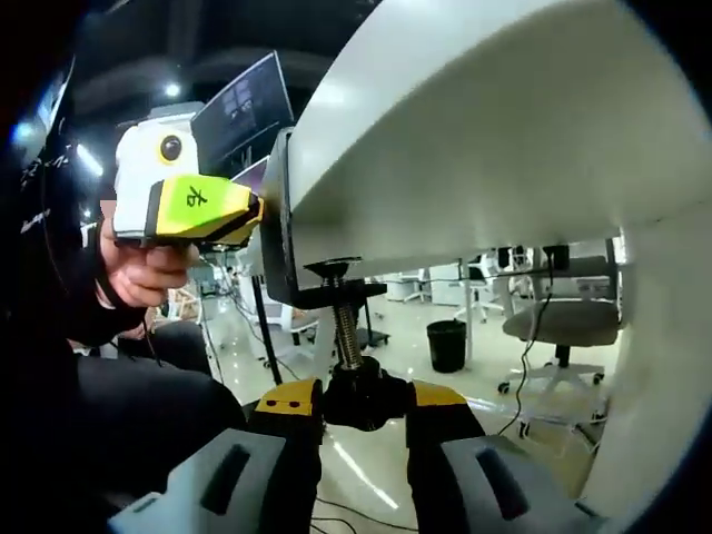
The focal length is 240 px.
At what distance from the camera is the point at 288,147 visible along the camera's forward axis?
0.062 meters

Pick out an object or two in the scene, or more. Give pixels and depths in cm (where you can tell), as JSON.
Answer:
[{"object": "black knob", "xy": [357, 398], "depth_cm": 8.5}, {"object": "screw", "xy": [345, 334], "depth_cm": 9.2}, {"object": "clamp", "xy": [278, 245], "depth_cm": 6.7}, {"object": "desk", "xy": [501, 134]}]

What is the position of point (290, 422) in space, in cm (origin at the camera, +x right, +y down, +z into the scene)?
(-2.7, 5.5, 6.6)

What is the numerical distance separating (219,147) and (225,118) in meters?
0.145

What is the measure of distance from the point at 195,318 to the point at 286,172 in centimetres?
251.5

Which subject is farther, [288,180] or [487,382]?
[487,382]

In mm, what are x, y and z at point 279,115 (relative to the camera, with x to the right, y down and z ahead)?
(-330, -571, 710)

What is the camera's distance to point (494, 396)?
91.5 centimetres

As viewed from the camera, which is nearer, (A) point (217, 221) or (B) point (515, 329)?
(A) point (217, 221)

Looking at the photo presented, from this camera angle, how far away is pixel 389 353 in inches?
71.34

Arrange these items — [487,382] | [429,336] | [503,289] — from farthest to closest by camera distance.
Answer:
[429,336] > [487,382] > [503,289]

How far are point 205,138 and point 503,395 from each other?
6.408ft

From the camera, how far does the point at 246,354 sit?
2.021 meters

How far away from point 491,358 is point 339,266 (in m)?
1.623

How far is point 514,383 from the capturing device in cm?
96.3

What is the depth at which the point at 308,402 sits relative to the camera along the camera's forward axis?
8.0 centimetres

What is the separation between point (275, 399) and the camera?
7.7cm

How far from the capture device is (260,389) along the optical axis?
129.8 centimetres
